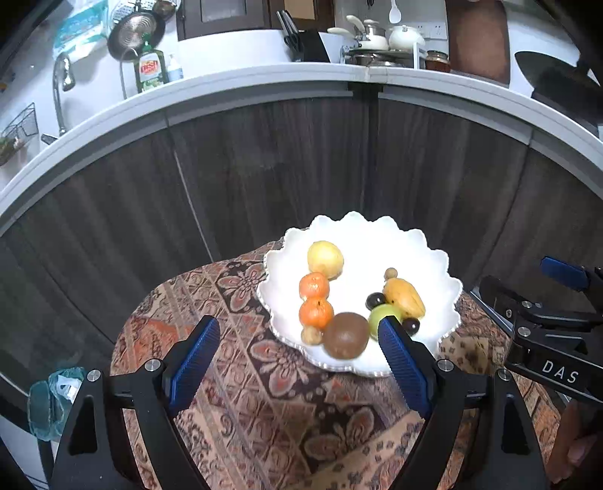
I want to know how far the white counter at column 263, row 78 is from the camera. -> 31.8 centimetres or so.
Could you estimate how far the white scalloped plate at column 433, row 264 is from the camera? -> It's roughly 32.3 centimetres from the lens.
From the patterned cloth at column 263, row 395, how far is the lemon at column 325, row 259? -> Roughly 21.3 centimetres.
For my depth test, please say which of the brown kiwi at column 346, row 335 and the lemon at column 325, row 259 is the farther object. -> That would be the lemon.
Judging from the image, how far is the white scalloped plate at column 433, row 264 from the yellow mango at column 403, row 297? -> Approximately 8.5 centimetres.
Could you estimate how far the patterned cloth at column 263, row 395 is from the camera? -> 25.1 centimetres or so.
Which one is more in the foreground, the surface at column 388, row 198 or the yellow mango at column 403, row 297? -> Looks like the yellow mango at column 403, row 297.
Guess how far the surface at column 223, row 97 is from the lens. -> Estimated at 32.4 centimetres.
